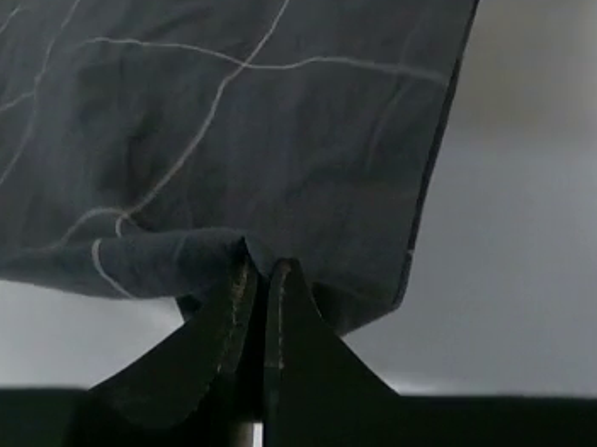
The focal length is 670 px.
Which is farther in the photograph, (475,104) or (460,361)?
(475,104)

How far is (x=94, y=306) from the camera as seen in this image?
1.676 feet

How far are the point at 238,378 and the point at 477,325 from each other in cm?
35.3

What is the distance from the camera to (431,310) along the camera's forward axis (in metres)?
0.429

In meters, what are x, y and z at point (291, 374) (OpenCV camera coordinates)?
(-0.001, 0.019, 0.085)

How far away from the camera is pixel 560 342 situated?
0.399 metres

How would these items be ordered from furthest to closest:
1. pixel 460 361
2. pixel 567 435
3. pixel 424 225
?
pixel 424 225, pixel 460 361, pixel 567 435

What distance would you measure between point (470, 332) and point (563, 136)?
0.140m

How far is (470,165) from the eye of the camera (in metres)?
0.444

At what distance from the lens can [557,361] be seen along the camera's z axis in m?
0.398

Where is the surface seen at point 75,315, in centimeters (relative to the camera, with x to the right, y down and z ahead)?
(-17.1, 7.0, 51.5)

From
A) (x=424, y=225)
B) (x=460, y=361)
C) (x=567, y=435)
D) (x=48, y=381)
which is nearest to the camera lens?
(x=567, y=435)

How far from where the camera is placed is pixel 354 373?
0.281 feet

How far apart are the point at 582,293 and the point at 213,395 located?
373mm

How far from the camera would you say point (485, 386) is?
15.99 inches

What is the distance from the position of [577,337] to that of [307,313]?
0.335m

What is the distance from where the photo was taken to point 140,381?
82 mm

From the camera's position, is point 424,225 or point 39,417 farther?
point 424,225

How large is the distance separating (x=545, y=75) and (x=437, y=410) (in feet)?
1.482

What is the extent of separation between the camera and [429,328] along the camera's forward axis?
426 mm

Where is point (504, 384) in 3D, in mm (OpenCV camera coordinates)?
(123, 96, 403)

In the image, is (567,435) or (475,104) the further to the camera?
(475,104)

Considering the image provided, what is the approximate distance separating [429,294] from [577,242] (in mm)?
96
